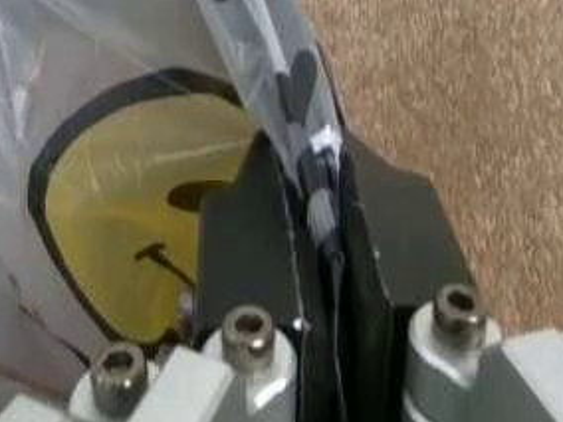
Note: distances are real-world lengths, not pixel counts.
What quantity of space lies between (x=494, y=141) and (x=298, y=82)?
286mm

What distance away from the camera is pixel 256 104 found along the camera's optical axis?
117 millimetres

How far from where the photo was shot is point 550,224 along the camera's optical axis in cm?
35.2

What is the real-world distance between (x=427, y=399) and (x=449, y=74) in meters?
0.323

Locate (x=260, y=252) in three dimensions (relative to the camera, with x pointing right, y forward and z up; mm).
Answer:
(-4, 104, -5)

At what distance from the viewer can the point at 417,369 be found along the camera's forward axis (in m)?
0.093

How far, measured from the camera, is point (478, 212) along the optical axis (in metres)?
0.367

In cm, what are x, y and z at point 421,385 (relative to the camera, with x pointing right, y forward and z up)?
(1.9, 9.3, -1.8)

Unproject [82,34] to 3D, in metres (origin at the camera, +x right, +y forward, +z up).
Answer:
(-0.046, 0.143, 0.030)

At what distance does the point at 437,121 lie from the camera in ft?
1.282

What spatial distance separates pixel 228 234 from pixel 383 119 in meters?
0.310

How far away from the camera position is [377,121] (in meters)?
0.405

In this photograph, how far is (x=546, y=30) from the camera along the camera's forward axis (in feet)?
1.246

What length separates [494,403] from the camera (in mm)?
85

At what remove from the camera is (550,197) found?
35.6 centimetres
